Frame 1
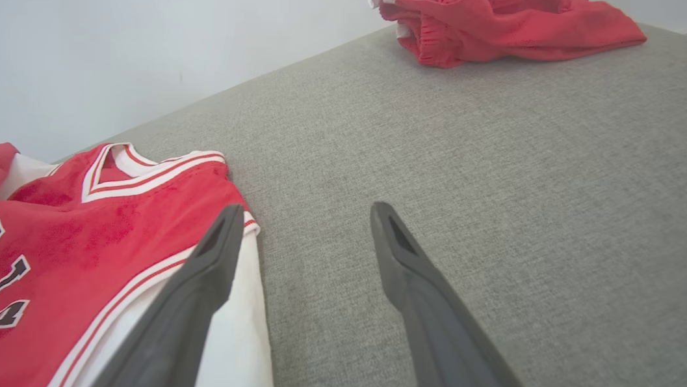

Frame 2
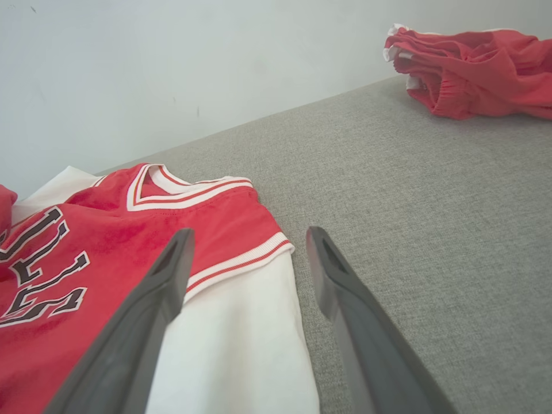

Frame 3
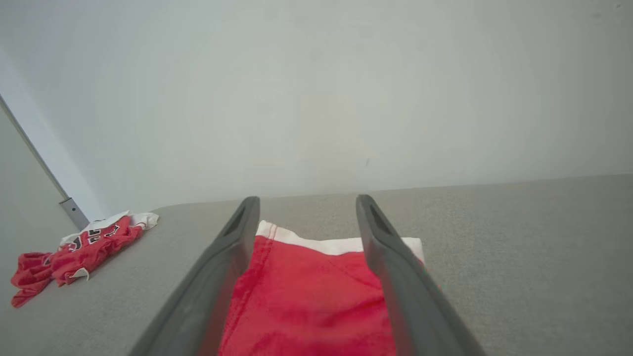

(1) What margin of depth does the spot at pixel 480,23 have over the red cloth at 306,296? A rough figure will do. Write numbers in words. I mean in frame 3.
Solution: twenty-one centimetres
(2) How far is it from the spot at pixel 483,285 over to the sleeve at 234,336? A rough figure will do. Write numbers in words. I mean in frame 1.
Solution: eleven centimetres
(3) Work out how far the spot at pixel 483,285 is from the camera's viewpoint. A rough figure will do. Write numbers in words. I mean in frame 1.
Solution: thirteen centimetres
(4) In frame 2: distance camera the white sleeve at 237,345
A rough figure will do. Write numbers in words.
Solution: thirteen centimetres
